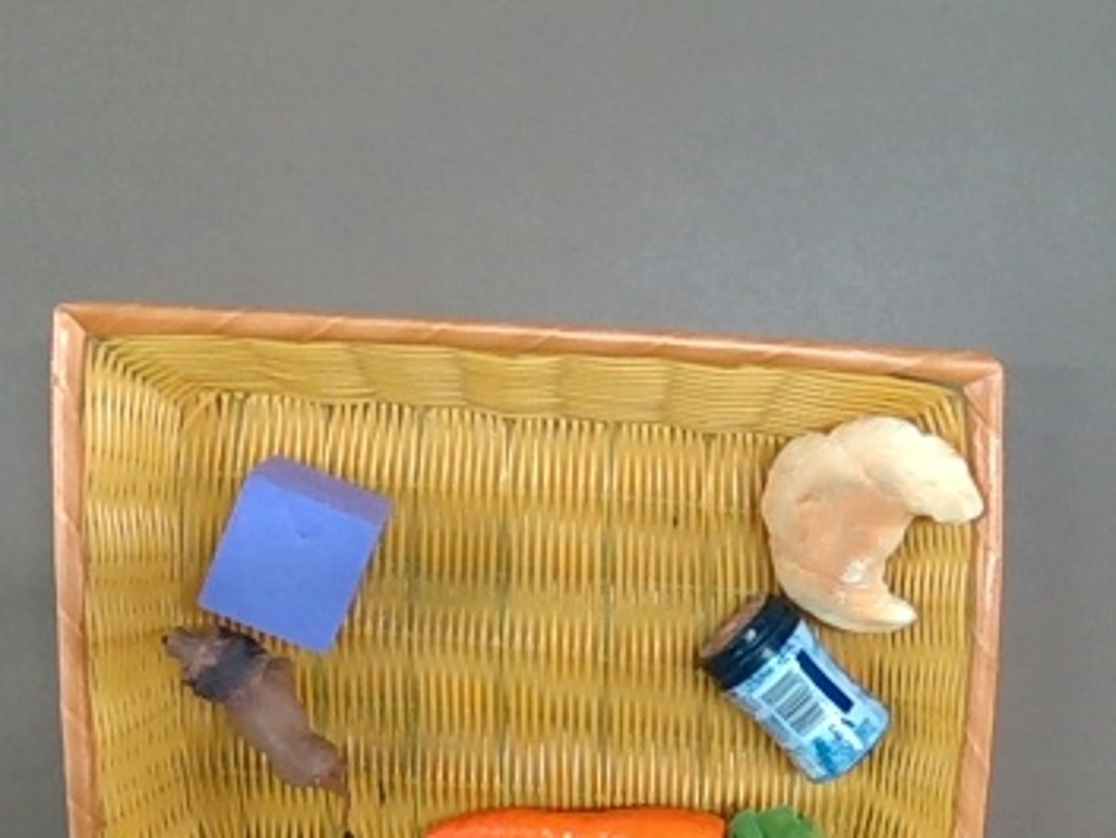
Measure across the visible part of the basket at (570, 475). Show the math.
Real size ≈ 39.4 cm
Opposite edges: (61, 634), (995, 685)
Size in the image = √((995 - 61)² + (685 - 634)²) = 935 px
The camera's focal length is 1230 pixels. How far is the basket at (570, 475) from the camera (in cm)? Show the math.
Distance from the camera = focal length × real size / size in the image = 1230 × 39.4 / 935 = 51.8 cm
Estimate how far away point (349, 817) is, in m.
0.59
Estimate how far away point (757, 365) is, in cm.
50.2
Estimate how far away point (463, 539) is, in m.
0.57
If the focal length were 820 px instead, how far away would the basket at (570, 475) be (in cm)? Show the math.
Distance from the camera = focal length × real size / size in the image = 820 × 39.4 / 935 = 34.6 cm
